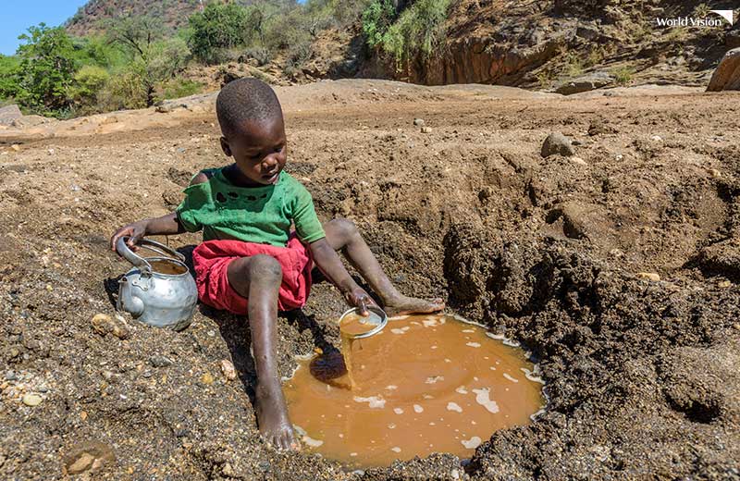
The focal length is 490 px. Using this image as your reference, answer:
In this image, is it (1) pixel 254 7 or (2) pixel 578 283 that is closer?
(2) pixel 578 283

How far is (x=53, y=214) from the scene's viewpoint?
2.66m

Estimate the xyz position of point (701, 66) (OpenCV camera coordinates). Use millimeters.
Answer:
(5601, -2945, 8258)

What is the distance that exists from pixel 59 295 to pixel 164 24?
2285 inches

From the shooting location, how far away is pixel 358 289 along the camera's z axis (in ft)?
6.72

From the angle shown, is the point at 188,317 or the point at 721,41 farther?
the point at 721,41

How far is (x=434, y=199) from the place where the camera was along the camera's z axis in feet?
10.3

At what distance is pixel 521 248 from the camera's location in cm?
276

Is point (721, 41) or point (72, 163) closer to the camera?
point (72, 163)

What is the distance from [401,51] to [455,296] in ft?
42.8

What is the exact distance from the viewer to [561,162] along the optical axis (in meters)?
3.20

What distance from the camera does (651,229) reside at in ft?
8.67

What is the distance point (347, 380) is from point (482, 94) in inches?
296

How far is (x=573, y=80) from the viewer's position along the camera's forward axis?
938 cm

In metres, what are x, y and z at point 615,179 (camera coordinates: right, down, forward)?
(1.47, -0.36, 2.93)

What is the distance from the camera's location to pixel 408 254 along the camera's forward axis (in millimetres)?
3027

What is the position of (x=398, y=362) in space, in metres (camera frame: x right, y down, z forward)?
(0.13, 0.58, 2.32)

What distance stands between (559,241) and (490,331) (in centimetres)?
62

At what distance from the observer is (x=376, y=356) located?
7.75ft

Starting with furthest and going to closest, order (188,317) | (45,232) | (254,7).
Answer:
(254,7), (45,232), (188,317)

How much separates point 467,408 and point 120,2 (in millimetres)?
73661

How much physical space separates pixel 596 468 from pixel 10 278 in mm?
2136

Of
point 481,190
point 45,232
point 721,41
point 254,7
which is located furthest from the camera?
point 254,7
